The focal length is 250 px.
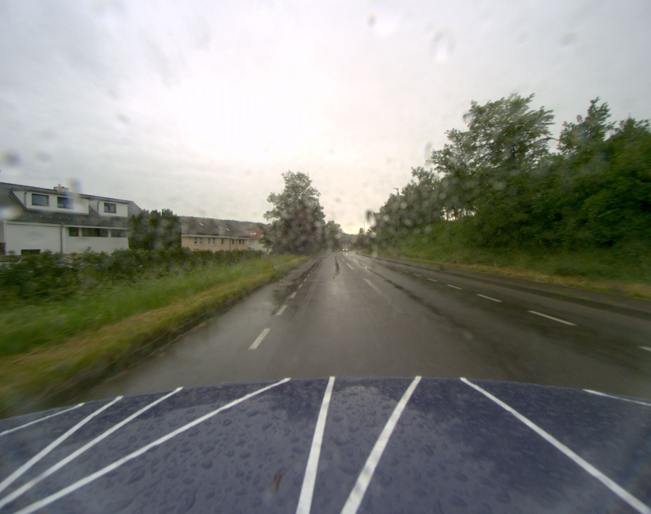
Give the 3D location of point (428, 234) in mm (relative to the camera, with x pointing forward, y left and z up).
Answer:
(31457, -12966, 2845)

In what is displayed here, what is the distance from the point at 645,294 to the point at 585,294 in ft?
3.81

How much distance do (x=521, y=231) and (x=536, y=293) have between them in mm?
5817

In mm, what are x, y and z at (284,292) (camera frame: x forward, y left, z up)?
(9679, 1535, -1317)

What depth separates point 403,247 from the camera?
3324cm

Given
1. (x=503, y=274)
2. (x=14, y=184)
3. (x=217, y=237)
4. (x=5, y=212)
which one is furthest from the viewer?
(x=217, y=237)

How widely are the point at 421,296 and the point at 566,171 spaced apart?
9.50m

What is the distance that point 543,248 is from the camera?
11162 millimetres

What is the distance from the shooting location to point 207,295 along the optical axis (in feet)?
26.2

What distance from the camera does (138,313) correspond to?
5.44 metres

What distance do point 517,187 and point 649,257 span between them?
21.0 feet

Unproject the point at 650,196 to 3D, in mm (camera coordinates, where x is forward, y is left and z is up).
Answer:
(7499, -10019, 1866)

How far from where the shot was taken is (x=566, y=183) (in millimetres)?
10233

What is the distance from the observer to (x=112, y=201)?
29.8 meters

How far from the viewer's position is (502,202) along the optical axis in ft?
43.5

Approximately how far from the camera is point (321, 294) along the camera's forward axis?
8.99m

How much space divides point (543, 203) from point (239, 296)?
42.5 feet

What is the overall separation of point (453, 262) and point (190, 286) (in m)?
15.2

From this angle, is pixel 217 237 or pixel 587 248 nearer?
pixel 587 248

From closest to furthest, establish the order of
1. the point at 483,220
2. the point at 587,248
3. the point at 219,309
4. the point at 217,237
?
the point at 219,309
the point at 587,248
the point at 483,220
the point at 217,237

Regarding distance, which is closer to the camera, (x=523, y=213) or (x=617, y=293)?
(x=617, y=293)

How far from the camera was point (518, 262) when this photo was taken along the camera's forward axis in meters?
11.7

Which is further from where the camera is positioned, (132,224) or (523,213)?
(132,224)
